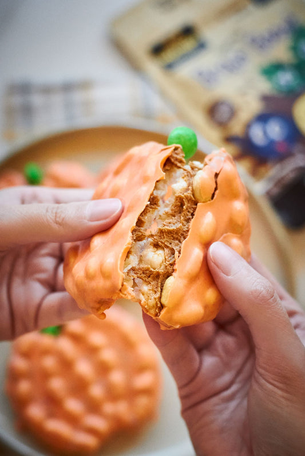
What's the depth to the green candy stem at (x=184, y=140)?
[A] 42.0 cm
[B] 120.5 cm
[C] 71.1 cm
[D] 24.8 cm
D

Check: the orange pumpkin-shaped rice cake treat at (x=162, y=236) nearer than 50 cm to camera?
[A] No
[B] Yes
B

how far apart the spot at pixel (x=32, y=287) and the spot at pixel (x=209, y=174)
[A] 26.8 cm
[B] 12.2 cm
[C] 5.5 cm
B

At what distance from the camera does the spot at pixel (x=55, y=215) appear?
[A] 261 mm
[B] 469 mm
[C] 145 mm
A

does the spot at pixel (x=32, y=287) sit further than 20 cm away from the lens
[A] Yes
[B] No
A

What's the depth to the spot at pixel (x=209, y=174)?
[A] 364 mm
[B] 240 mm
B

